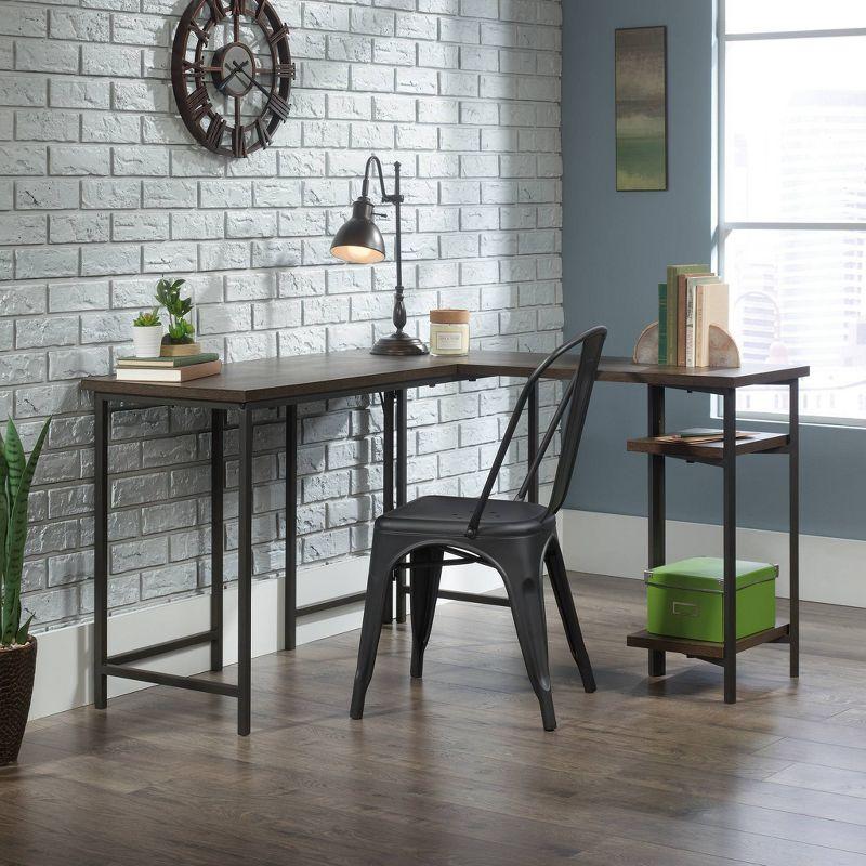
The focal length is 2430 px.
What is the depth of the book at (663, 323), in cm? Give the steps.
Edges: (662, 282), (662, 364)
Real size: about 20.5 cm
Apparent size = 364 - 282 = 82 px
Depth = focal length * real size / apparent size = 2430 * 20.5 / 82 = 607.5 cm
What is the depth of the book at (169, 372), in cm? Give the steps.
Edges: (115, 378), (220, 370)
Real size: about 24.0 cm
Apparent size = sqrt((220 - 115)^2 + (378 - 370)^2) = 105 px
Depth = focal length * real size / apparent size = 2430 * 24.0 / 105 = 555.4 cm
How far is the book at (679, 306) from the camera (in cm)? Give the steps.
Edges: (680, 264), (680, 364)
Real size: about 24.8 cm
Apparent size = 364 - 264 = 100 px
Depth = focal length * real size / apparent size = 2430 * 24.8 / 100 = 602.6 cm
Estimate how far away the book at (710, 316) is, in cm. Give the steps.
Edges: (708, 279), (707, 366)
Real size: about 21.5 cm
Apparent size = sqrt((708 - 707)^2 + (366 - 279)^2) = 87 px
Depth = focal length * real size / apparent size = 2430 * 21.5 / 87 = 600.5 cm
